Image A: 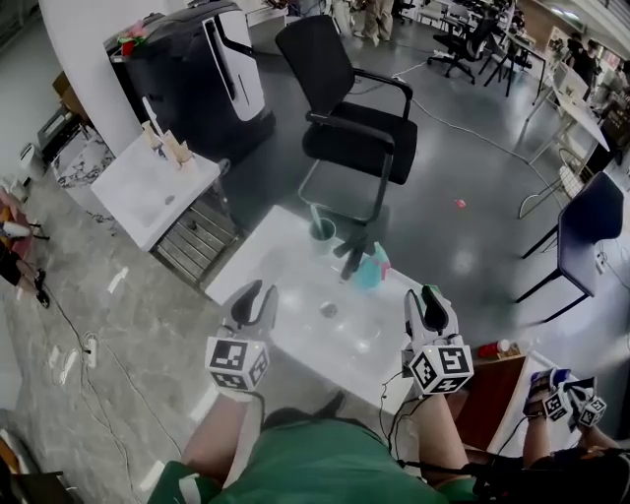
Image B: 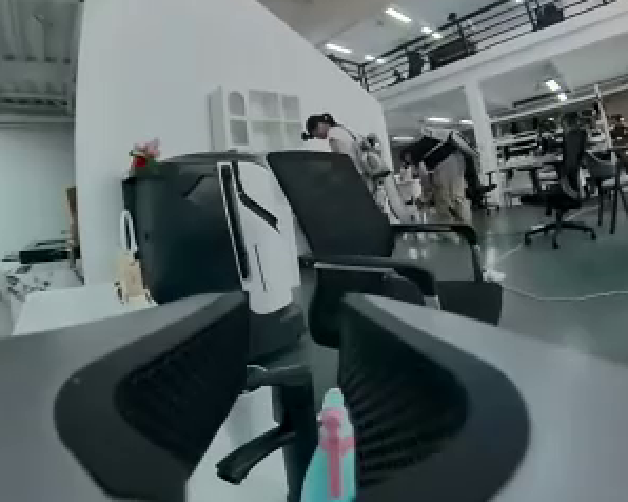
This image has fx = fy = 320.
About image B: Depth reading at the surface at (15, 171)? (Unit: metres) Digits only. 3.31
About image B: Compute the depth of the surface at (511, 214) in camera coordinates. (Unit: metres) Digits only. 4.11
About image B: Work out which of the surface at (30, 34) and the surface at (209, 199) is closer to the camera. surface at (209, 199)
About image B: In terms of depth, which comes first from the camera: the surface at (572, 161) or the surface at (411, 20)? surface at (572, 161)
